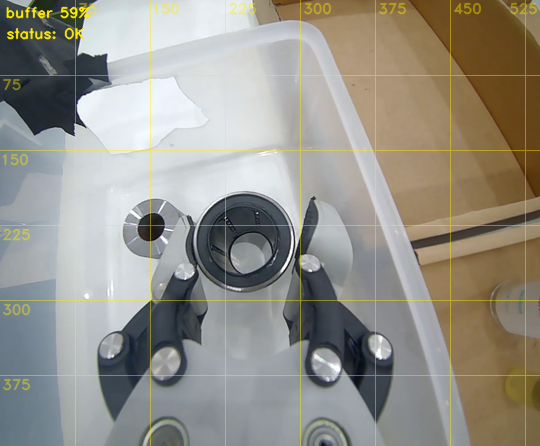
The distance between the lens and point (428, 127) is 20 cm.
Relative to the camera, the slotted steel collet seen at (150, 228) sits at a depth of 13 cm.
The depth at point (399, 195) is 18 cm.
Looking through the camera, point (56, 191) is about 19 cm away.
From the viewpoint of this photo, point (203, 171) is 19 cm away.
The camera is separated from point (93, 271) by 17 cm.
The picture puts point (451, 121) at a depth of 20 cm.
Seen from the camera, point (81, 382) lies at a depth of 15 cm.
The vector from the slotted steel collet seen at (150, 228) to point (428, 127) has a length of 26 cm.
